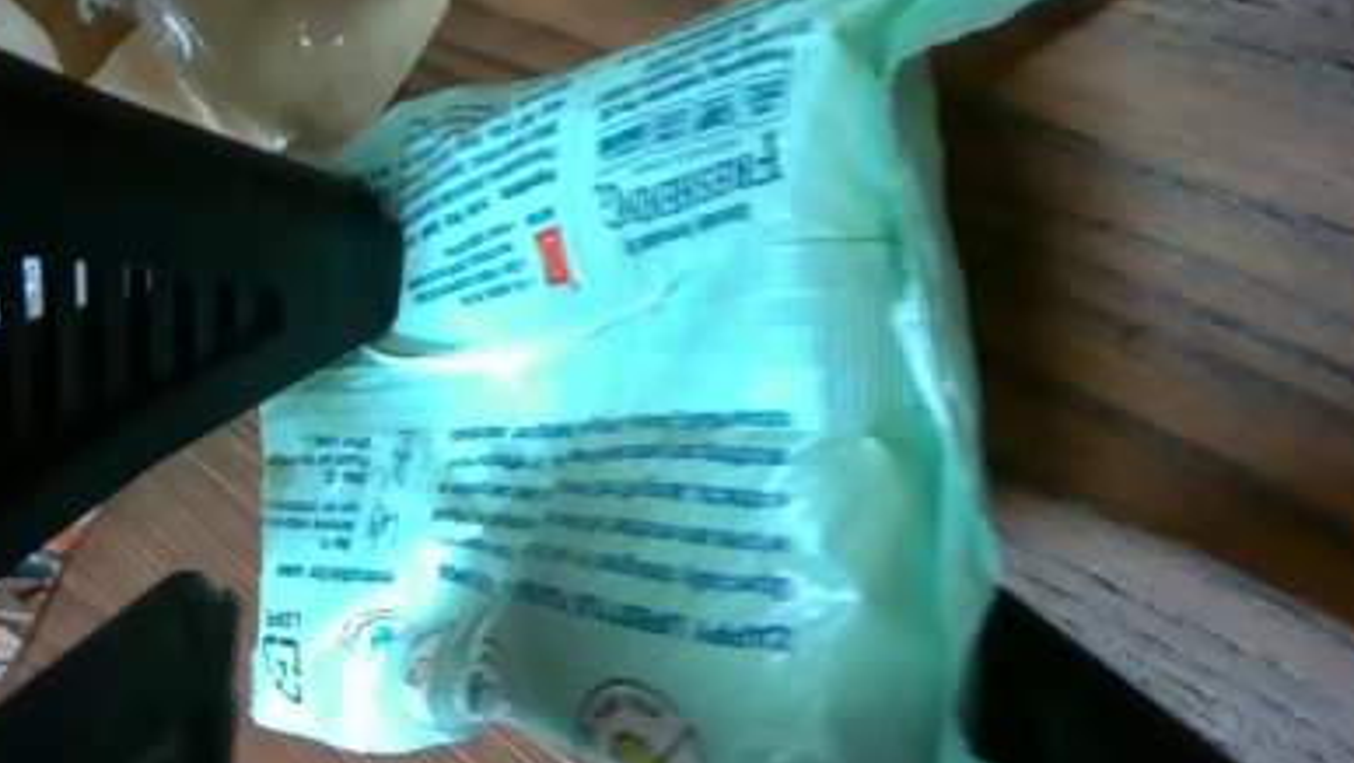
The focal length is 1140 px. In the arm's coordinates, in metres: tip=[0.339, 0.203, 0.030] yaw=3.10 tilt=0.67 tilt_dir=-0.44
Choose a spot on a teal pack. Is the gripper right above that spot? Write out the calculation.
Teal pack: at (635, 540)
Spot straight below the gripper: (659, 602)
Gap right in the picture ≈ -0.005 m
Gap up in the picture ≈ 0.003 m
Picture right, in the arm's axes = (cos(yaw), sin(yaw)) = (cos(3.10), sin(3.10)) = (-0.999, 0.042)
Picture up, in the arm's axes = (-sin(yaw), cos(yaw)) = (-0.042, -0.999)
Move = gap right * picture right + gap up * picture up = -0.005 * (-0.999, 0.042) + 0.003 * (-0.042, -0.999) = (0.005, -0.003) m
Target = tip + move = (0.339, 0.203) + (0.005, -0.003) = (0.344, 0.200) m
Length of the move = sqrt(0.005^2 + (-0.003)^2) = 0.006 m
Lined up (within 0.02 m)? 0.006 < 0.02, so yes
